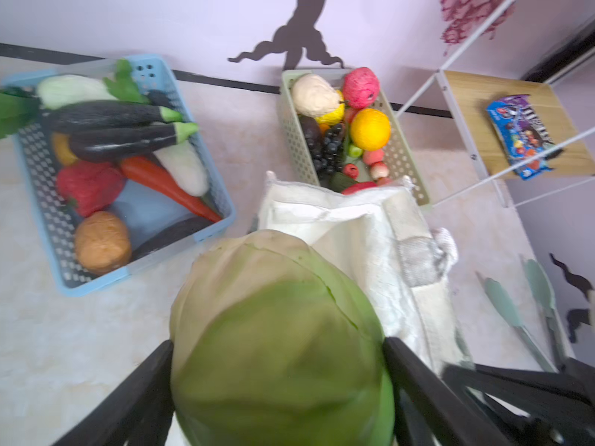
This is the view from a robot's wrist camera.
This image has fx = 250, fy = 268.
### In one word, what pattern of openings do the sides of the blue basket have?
Holes

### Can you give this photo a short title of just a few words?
Gripper view of assorted produce

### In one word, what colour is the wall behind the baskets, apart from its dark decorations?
White

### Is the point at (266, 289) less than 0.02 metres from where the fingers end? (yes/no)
no

